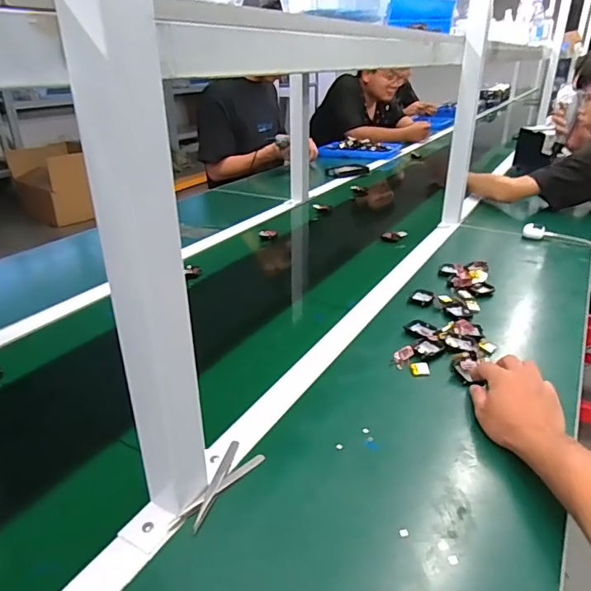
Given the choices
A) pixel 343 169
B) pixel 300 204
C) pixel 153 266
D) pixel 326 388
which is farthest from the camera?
pixel 343 169

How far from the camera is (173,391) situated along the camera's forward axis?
386 mm

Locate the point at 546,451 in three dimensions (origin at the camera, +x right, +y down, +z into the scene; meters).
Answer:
(0.226, 0.140, 0.434)

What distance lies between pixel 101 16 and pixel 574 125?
1506 millimetres

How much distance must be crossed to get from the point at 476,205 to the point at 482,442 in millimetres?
921

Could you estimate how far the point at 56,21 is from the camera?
10.97 inches

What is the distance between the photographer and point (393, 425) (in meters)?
0.548

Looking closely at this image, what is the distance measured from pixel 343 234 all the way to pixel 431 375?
1751 millimetres

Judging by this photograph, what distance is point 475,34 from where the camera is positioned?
98.0cm

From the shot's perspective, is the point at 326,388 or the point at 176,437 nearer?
the point at 176,437

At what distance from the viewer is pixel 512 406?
1.651 ft

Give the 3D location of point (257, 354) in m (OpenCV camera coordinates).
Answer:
(-0.062, 0.097, 0.791)

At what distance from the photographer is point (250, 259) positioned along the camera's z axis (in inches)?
74.63

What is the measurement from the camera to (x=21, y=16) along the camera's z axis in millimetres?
262

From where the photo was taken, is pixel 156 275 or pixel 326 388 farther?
pixel 326 388

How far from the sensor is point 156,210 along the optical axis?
1.081ft

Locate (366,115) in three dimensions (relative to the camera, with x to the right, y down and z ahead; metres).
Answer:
(0.325, -0.817, 2.192)

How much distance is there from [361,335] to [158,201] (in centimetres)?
44.3

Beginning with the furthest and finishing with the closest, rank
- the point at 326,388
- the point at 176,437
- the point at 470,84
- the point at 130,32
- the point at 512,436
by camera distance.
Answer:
the point at 470,84 > the point at 326,388 > the point at 512,436 > the point at 176,437 > the point at 130,32

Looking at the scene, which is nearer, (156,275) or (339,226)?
(156,275)

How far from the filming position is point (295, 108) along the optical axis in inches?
48.11

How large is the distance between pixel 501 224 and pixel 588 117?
382 millimetres

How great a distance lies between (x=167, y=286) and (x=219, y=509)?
0.218 meters
